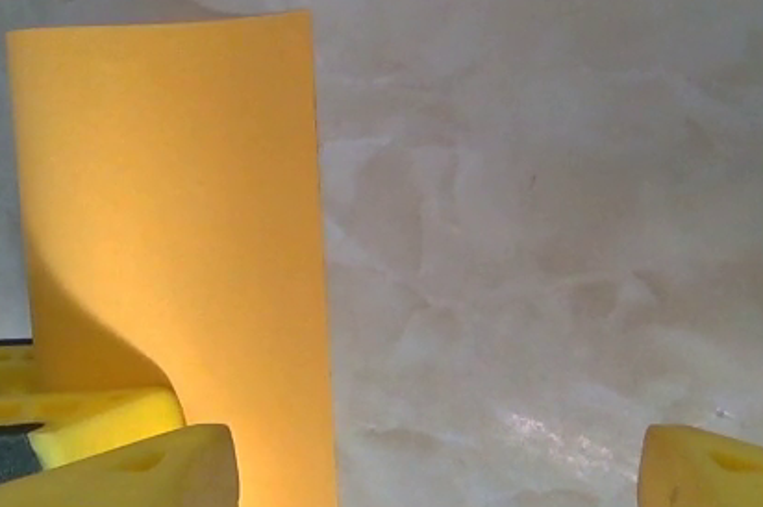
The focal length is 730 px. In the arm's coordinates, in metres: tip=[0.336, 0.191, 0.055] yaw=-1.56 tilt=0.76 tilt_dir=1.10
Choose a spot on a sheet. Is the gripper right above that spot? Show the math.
Sheet: at (176, 217)
Going straight down, the gripper lands at: (602, 365)
Offset right in the picture ≈ -0.104 m
Offset up in the picture ≈ 0.017 m
Picture right, in the arm's axes = (cos(yaw), sin(yaw)) = (cos(-1.56), sin(-1.56)) = (0.011, -1.000)
Picture up, in the arm's axes = (-sin(yaw), cos(yaw)) = (1.000, 0.011)
Move = offset right * picture right + offset up * picture up = -0.104 * (0.011, -1.000) + 0.017 * (1.000, 0.011) = (0.016, 0.104) m
New position = tip + move = (0.336, 0.191) + (0.016, 0.104) = (0.352, 0.295) m
Distance to move = sqrt(0.016^2 + 0.104^2) = 0.105 m
Lined up (within 0.02 m)? 0.105 >= 0.02, so no
